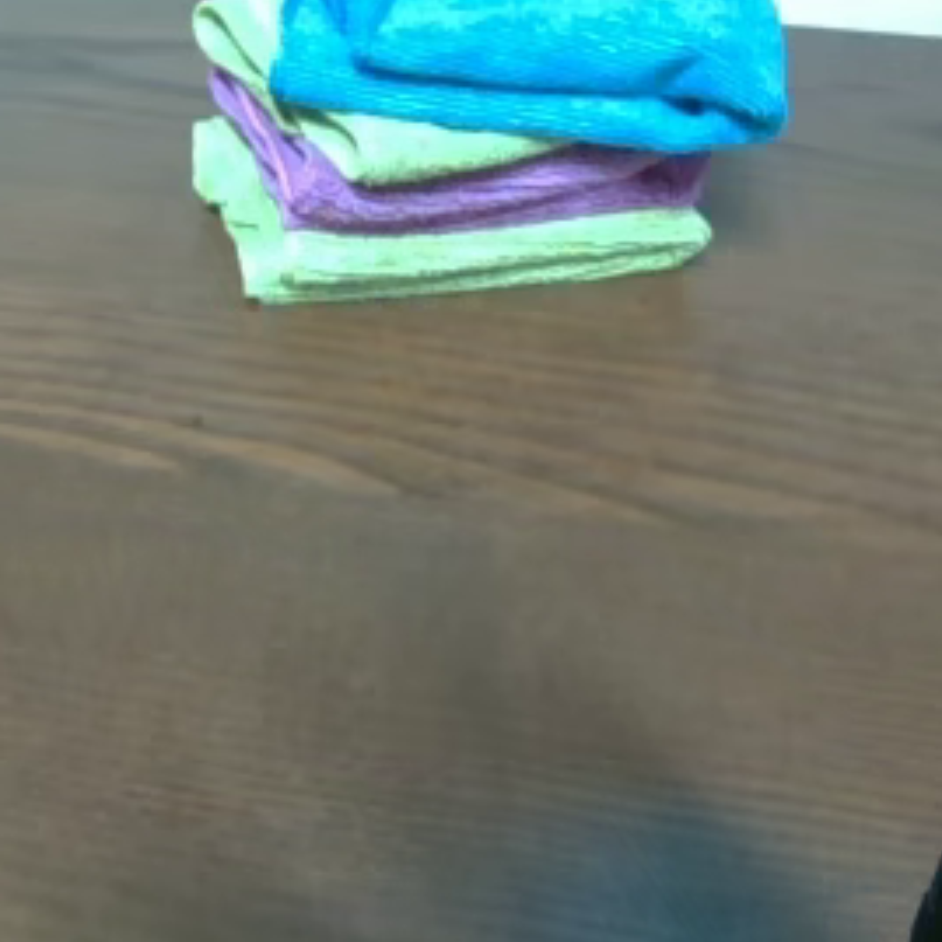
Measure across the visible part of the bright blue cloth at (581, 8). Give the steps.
True span ≈ 14.4 cm
Edges: (285, 8), (772, 8)
Span in pixels = 772 − 285 = 487 px
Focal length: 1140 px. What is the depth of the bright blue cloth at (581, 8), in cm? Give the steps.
Distance from the camera = focal length × true span ÷ span in pixels = 1140 × 14.4 ÷ 487 = 33.7 cm
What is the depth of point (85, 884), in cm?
23.4
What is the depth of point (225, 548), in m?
0.301
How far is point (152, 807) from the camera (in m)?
0.247
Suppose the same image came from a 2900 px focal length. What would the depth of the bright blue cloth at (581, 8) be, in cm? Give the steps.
Distance from the camera = focal length × true span ÷ span in pixels = 2900 × 14.4 ÷ 487 = 85.7 cm
